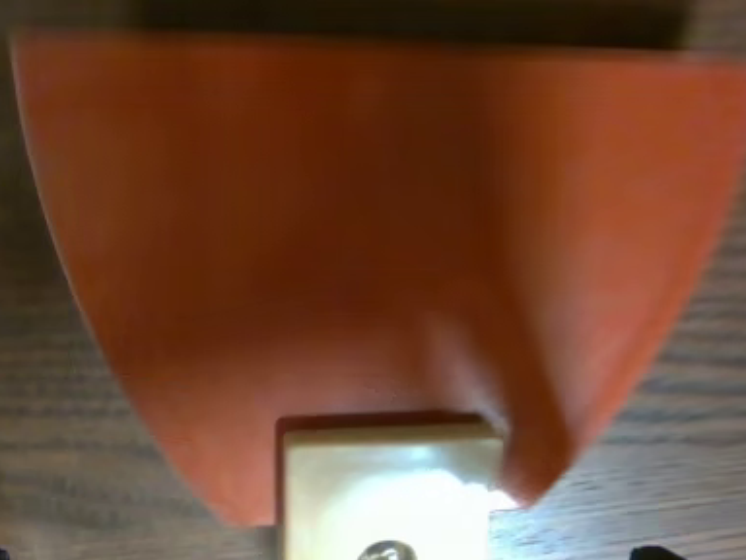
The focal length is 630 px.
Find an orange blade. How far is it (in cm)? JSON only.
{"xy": [379, 230], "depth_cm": 8.4}
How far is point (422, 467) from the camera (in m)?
0.097
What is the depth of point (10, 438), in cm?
10.5
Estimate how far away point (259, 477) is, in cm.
9.6
